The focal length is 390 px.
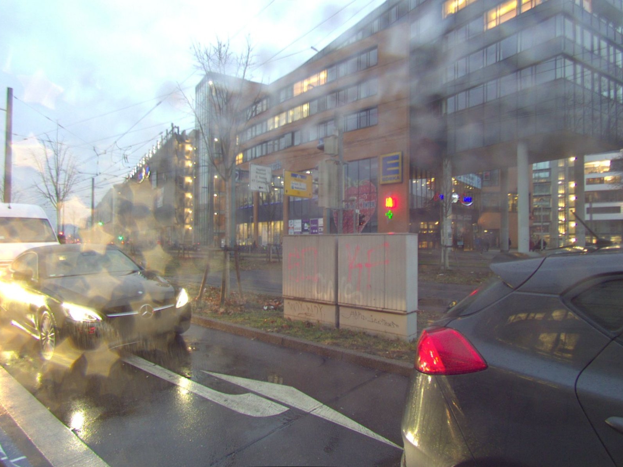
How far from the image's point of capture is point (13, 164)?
20617 mm

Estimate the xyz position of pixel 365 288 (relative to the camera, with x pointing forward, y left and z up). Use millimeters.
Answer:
(5660, -772, -773)

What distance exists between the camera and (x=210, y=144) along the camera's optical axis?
25.6 feet

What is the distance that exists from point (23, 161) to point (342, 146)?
63.4ft

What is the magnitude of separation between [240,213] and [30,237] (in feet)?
169

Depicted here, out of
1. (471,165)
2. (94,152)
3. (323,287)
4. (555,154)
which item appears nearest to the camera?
(323,287)

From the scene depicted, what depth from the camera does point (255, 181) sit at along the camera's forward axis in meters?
30.1

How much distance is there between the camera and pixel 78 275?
7153mm

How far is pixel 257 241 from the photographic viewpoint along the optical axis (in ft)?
188

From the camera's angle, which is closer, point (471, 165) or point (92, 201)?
point (471, 165)

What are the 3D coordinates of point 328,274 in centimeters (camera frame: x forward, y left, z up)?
(613, -26, -63)

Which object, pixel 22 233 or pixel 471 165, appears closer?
pixel 22 233

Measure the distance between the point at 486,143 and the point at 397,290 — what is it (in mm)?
34306

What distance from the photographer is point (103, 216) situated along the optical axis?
48.0 meters

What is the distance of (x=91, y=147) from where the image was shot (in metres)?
24.1

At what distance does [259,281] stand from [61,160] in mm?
9843

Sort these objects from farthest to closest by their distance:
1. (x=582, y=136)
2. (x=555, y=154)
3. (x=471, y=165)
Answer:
(x=471, y=165)
(x=555, y=154)
(x=582, y=136)

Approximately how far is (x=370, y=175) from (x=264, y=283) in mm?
28961

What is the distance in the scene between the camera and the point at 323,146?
9198 mm

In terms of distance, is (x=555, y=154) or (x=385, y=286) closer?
(x=385, y=286)

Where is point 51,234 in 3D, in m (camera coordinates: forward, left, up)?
(10.39, 7.16, -0.02)

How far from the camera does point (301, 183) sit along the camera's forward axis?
112 ft

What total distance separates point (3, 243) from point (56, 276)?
5110mm
